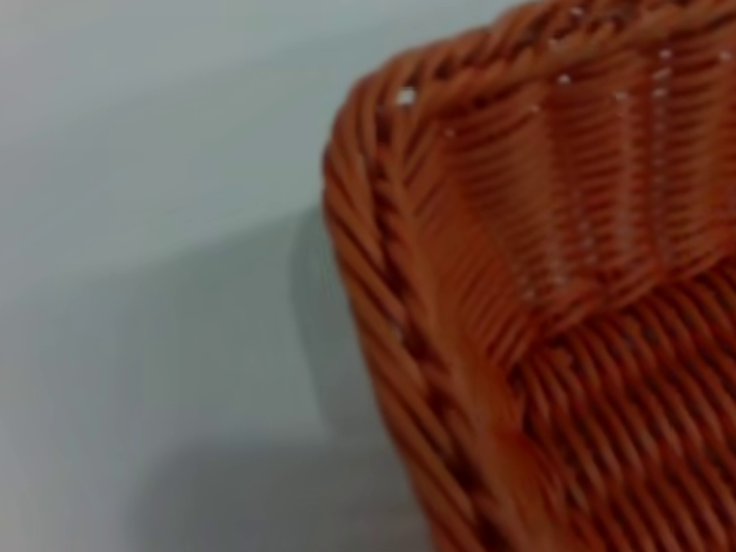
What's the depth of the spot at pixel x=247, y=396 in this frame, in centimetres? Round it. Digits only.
38

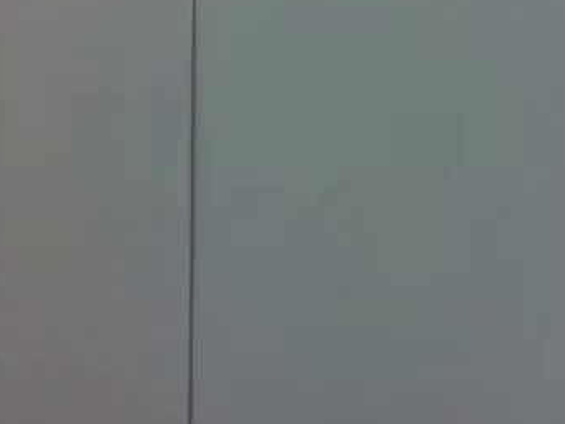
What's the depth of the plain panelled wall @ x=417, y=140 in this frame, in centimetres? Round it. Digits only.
56

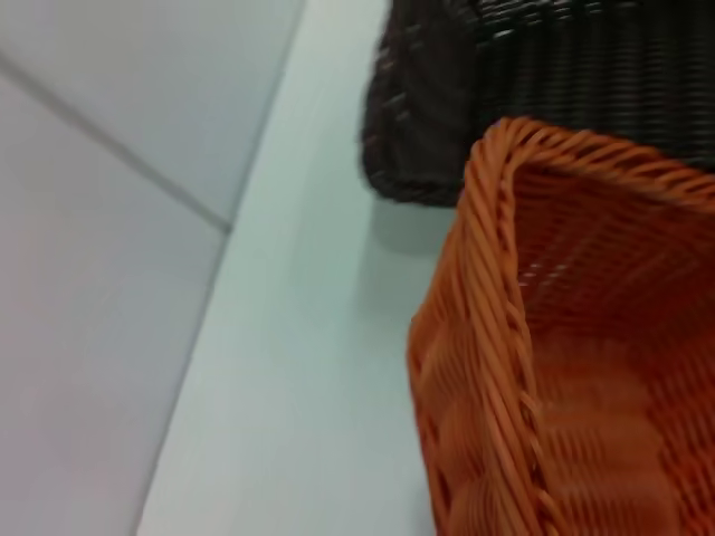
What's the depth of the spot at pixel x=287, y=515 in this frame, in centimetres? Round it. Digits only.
49

